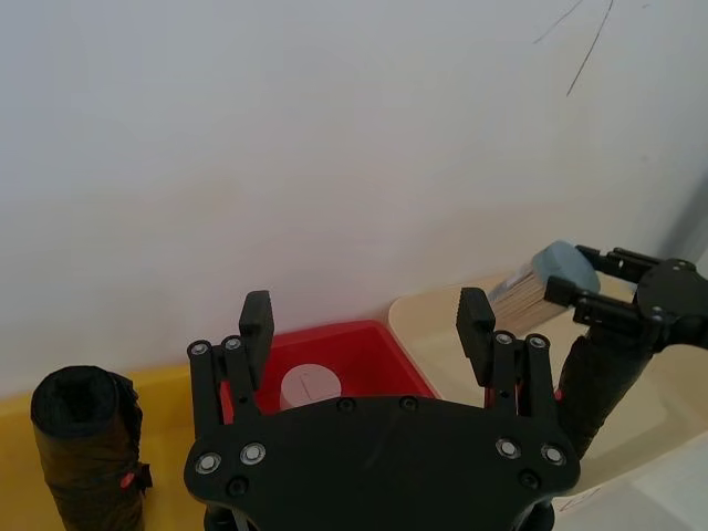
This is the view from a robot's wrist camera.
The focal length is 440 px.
Query: i need the depth for the spot at pixel 447,511
Answer in millimeters. Just the number.
Result: 89
Query: How much further from the lens than the spot at pixel 490,461 is the spot at pixel 596,401 in millimeters? Just the number.
Result: 209
Query: How far does the camera sit from the spot at pixel 137,480 in millimeters? Just the number.
Result: 297
Query: Need to know the nearer one: the spot at pixel 550,139 or the spot at pixel 231,63.
Result: spot at pixel 231,63
